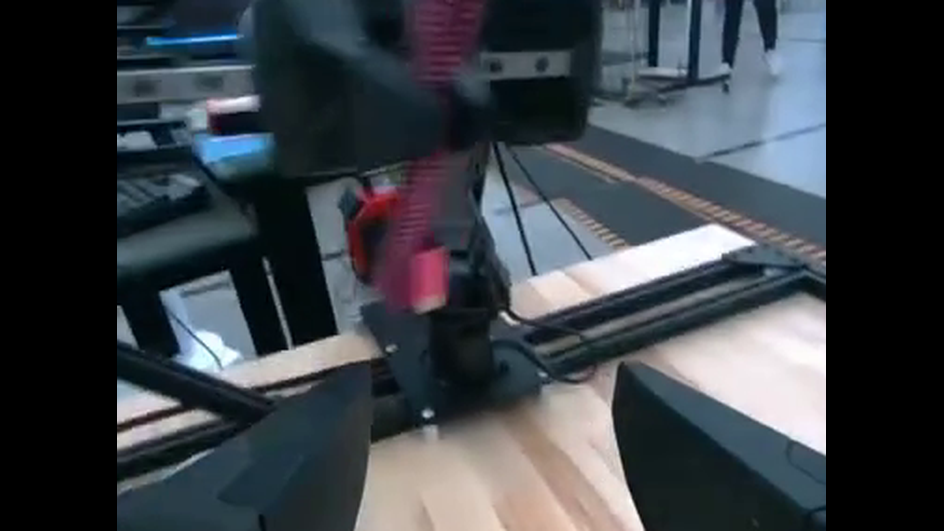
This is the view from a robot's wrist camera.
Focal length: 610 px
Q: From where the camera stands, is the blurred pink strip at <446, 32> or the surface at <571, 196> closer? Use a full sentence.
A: In the depth comparison of the blurred pink strip at <446, 32> and the surface at <571, 196>, the closer one is the blurred pink strip at <446, 32>.
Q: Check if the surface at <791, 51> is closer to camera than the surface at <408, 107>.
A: No
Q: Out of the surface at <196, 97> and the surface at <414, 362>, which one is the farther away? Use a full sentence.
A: Seen from the camera, of the surface at <196, 97> and the surface at <414, 362> the further one is the surface at <414, 362>.
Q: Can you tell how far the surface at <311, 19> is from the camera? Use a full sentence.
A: In this image, the depth of the surface at <311, 19> is roughly 177 mm.
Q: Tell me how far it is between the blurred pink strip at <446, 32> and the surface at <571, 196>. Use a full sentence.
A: Measured in 3D, the distance from the blurred pink strip at <446, 32> to the surface at <571, 196> is 3022 mm.
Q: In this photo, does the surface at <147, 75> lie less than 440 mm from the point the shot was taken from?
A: Yes
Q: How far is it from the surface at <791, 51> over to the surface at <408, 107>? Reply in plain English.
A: Straight-line distance, the surface at <791, 51> to the surface at <408, 107>: 6064 mm.
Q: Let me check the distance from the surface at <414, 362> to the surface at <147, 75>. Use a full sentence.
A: In the real scene, the surface at <414, 362> and the surface at <147, 75> are separated by 400 mm, point to point.
